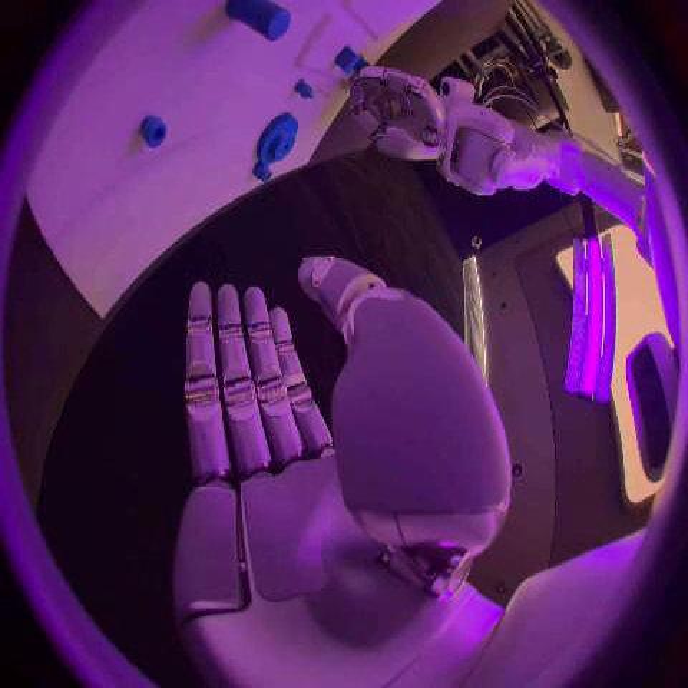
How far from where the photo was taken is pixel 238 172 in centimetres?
17.8

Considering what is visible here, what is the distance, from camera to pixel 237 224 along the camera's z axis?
0.231m

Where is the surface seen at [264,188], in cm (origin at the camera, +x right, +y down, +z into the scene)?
(-12.2, -19.8, 26.2)

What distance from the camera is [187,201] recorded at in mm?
137

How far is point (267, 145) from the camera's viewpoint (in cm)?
16.9

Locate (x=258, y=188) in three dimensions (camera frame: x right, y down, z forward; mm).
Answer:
(-127, -192, 251)

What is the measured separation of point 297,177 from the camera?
0.325 m

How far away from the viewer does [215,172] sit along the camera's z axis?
14.5 cm

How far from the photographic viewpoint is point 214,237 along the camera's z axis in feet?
0.673

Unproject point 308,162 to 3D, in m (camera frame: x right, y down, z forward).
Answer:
(-0.064, -0.294, 0.330)

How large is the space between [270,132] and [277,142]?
0.71 inches

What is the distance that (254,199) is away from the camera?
0.250m

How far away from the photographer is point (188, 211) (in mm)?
149
